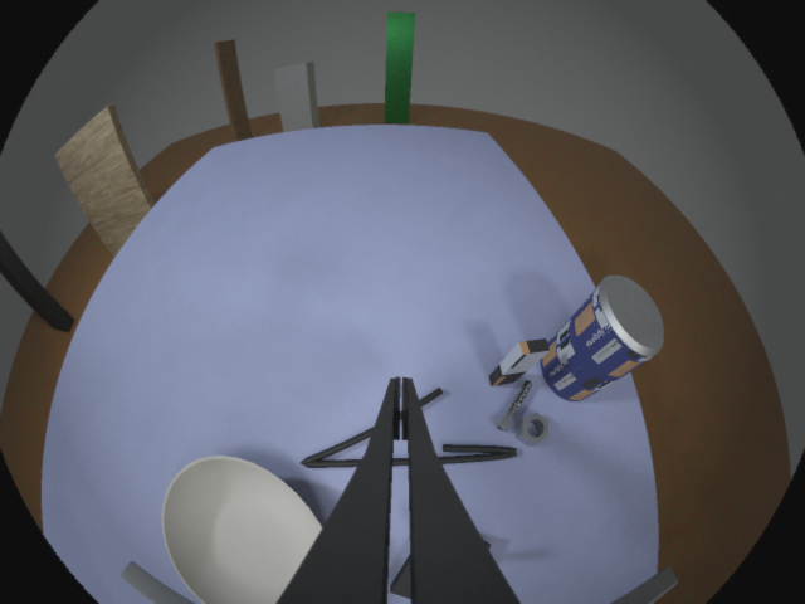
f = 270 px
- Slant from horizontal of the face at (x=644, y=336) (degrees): 0°
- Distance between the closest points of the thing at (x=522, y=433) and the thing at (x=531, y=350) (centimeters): 3.5 cm
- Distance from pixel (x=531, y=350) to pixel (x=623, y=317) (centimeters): 7.3 cm
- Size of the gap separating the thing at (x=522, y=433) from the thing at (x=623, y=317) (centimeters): 3.2 cm
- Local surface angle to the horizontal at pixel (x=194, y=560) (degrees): 43°
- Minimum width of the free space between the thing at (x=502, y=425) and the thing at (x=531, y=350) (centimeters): 0.7 cm
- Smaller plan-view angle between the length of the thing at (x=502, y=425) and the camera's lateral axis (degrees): 48°
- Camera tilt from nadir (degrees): 36°
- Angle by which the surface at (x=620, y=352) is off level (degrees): 90°
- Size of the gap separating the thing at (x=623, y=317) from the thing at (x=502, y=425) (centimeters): 1.7 cm
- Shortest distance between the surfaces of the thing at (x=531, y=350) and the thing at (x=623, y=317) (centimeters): 3.2 cm
